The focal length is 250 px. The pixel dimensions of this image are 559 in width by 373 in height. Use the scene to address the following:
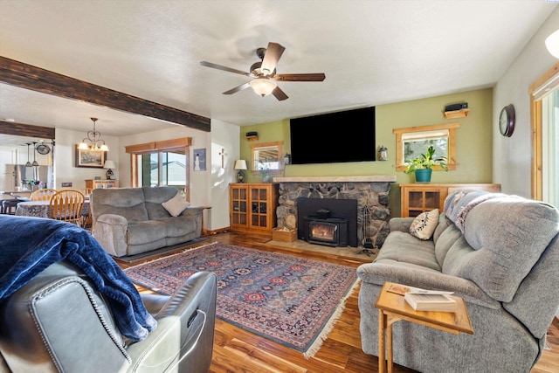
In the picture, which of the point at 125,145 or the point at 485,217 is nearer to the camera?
the point at 485,217

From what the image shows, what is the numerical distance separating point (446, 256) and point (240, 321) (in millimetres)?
1700

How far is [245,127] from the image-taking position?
19.1ft

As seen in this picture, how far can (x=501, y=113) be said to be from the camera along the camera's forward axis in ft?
10.0

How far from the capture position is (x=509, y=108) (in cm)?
279

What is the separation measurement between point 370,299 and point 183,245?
346 centimetres

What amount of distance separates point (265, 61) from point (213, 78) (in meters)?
1.18

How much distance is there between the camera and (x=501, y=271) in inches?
47.2

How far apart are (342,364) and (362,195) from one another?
10.0ft

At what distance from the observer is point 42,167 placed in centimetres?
788

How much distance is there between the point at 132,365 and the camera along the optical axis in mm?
753

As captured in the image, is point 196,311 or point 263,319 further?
point 263,319

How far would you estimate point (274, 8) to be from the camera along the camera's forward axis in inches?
74.5

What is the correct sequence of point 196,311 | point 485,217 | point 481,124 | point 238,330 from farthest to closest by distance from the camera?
point 481,124 > point 238,330 > point 485,217 > point 196,311

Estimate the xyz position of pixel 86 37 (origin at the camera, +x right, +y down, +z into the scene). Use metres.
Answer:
(-1.76, -1.35, 2.26)

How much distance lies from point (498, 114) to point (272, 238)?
3865mm

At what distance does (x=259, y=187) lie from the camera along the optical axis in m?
5.16

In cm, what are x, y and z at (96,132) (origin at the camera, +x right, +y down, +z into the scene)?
(-468, -139, 634)

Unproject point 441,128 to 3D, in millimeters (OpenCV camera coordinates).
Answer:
(2504, -891, 3828)

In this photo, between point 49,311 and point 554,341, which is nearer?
point 49,311

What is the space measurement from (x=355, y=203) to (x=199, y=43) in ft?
10.8

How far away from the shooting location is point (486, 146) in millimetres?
3609

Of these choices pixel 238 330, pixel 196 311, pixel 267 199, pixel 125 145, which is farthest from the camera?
pixel 125 145
